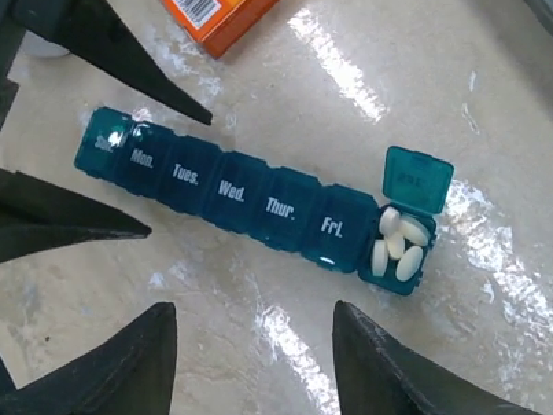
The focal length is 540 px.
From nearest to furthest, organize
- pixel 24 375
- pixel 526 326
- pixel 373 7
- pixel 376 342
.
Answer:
pixel 376 342, pixel 526 326, pixel 373 7, pixel 24 375

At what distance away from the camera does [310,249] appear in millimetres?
264

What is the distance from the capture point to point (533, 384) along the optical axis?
250 millimetres

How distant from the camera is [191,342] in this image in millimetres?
302

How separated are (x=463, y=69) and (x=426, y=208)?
0.260 feet

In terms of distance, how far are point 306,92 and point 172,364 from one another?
19.8cm

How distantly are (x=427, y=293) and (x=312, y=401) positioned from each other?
0.270ft

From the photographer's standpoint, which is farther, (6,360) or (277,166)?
(6,360)

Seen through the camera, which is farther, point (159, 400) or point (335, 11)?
point (335, 11)

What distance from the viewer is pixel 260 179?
0.277 meters

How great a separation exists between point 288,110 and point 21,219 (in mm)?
158

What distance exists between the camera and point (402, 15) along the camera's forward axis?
0.291m

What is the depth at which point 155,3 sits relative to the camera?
33.7cm

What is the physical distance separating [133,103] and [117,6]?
0.066 m

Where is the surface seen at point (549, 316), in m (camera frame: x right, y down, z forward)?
(0.127, 0.051, 0.252)

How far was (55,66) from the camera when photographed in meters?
0.354

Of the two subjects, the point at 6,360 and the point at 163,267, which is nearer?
the point at 163,267

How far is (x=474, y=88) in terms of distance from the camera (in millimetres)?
276

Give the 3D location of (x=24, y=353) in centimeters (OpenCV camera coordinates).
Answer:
(-16.2, 9.4, 33.4)

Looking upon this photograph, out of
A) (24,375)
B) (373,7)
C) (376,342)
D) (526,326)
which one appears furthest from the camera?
(24,375)

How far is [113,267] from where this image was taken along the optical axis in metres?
0.323

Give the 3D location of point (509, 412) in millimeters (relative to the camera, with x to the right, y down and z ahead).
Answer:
(32, 28, 73)
